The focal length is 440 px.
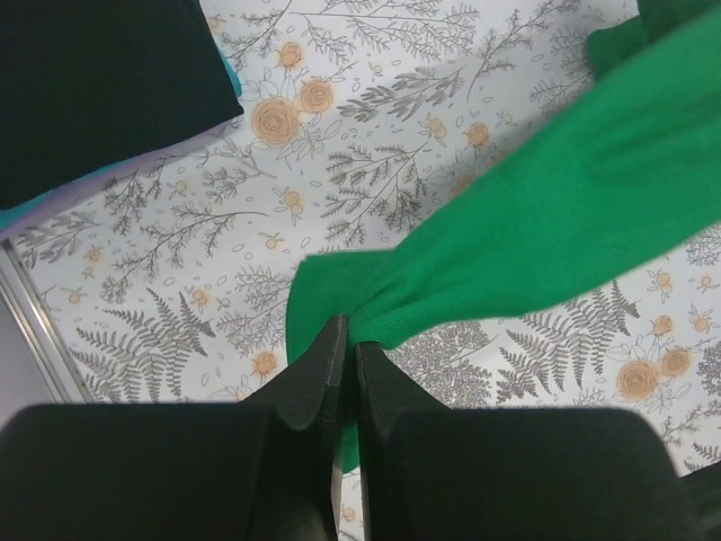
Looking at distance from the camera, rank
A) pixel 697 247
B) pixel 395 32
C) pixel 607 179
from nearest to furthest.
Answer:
pixel 607 179
pixel 395 32
pixel 697 247

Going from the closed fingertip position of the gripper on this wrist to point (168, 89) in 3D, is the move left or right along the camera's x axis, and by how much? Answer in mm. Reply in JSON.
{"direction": "left", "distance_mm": 130}

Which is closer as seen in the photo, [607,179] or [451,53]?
[607,179]

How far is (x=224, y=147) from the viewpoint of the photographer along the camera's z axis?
37.2cm

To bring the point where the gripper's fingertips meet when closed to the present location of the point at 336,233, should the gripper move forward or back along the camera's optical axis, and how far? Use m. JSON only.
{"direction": "forward", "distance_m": 0.237}

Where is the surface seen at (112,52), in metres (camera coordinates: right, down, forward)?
(-0.165, -0.153, 0.300)

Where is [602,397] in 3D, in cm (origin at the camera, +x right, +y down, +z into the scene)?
(23.9, 11.7, 41.8)

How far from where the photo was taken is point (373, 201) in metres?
0.384

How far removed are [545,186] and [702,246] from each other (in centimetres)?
23.8

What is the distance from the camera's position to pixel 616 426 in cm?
3.2

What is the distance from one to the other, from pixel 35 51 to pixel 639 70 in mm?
397

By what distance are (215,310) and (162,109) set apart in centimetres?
16.7

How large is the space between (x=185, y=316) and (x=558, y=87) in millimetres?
382

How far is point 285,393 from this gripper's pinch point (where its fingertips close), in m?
0.068

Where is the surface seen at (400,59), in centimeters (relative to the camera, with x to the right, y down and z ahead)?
(4.1, -18.2, 37.2)

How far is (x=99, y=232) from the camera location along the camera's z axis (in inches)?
14.75

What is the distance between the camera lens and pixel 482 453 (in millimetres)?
31

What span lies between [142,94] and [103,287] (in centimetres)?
17.0

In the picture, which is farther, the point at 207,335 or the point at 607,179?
the point at 207,335

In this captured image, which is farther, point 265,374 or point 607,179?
point 265,374

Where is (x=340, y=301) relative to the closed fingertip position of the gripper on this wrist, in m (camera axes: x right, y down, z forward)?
(-0.003, -0.008, 0.023)

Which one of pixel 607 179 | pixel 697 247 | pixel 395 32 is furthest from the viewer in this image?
pixel 697 247

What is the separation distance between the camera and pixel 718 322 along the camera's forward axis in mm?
416

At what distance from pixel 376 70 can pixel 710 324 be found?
1.281 feet

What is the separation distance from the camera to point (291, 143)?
375 mm

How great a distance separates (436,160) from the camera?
0.383 meters

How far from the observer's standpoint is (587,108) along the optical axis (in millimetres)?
271
